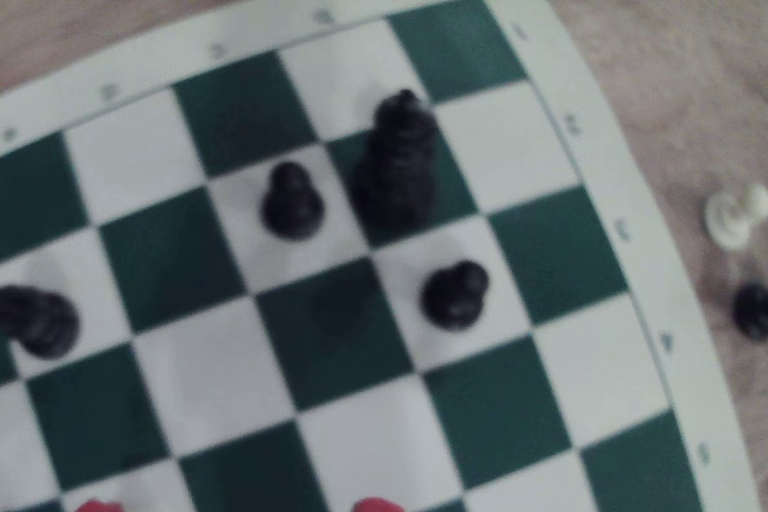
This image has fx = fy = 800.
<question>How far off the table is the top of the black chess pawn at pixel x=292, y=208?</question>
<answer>2.3 centimetres</answer>
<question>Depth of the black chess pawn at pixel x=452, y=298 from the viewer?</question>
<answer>20.8 centimetres</answer>
